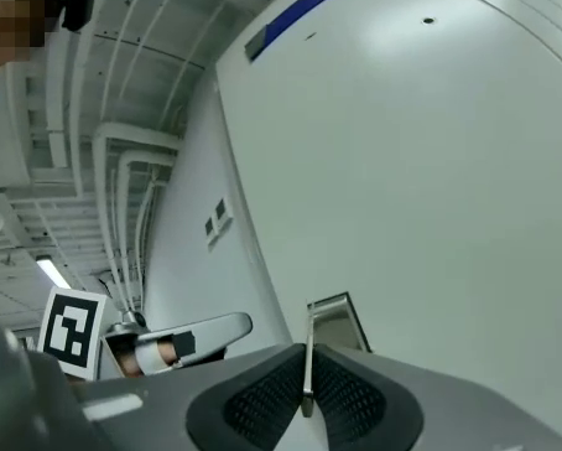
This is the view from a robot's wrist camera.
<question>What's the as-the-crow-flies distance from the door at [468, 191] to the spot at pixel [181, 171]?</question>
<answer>Approximately 116.4 centimeters.</answer>
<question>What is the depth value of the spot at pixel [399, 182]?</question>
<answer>Approximately 18.8 centimeters.</answer>
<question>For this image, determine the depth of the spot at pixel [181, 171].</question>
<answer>Approximately 99.8 centimeters.</answer>
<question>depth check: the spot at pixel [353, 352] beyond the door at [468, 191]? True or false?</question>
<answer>False.</answer>
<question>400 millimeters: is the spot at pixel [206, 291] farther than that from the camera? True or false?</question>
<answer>True.</answer>
